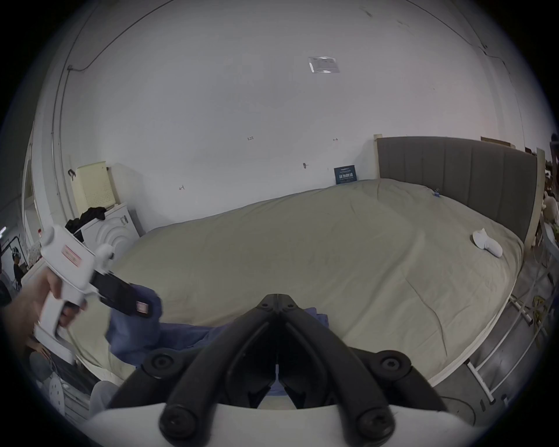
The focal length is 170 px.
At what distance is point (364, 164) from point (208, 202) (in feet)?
4.166

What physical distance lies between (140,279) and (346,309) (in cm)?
76.0

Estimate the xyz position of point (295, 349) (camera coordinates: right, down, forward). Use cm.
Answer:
(0.8, 6.1, 6.6)

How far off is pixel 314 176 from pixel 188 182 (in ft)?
3.208

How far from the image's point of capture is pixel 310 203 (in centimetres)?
87.3

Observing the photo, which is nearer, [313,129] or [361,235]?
[361,235]

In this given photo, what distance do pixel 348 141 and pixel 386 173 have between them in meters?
0.367

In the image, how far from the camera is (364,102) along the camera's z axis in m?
0.952

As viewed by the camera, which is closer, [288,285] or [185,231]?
[288,285]

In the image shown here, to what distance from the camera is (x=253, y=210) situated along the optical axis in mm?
998

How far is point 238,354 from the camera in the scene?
0.165ft

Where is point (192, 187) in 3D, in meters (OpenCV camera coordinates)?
(-0.683, -0.288, 1.164)

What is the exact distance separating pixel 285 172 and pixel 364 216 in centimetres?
72.7

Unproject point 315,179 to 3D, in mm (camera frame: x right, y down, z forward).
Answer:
(267, -331, 1190)

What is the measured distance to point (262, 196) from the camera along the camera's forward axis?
1.223m

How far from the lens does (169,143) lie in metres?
1.015

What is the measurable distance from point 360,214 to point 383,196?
24.2 centimetres

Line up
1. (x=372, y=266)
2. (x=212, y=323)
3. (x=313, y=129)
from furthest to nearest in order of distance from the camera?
(x=313, y=129) > (x=372, y=266) > (x=212, y=323)

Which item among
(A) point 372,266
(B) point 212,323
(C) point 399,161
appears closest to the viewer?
(B) point 212,323

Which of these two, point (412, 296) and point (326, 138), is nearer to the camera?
point (412, 296)

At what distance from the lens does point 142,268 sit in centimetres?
59.3

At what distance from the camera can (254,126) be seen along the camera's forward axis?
1.024 meters

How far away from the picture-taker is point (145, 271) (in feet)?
1.854
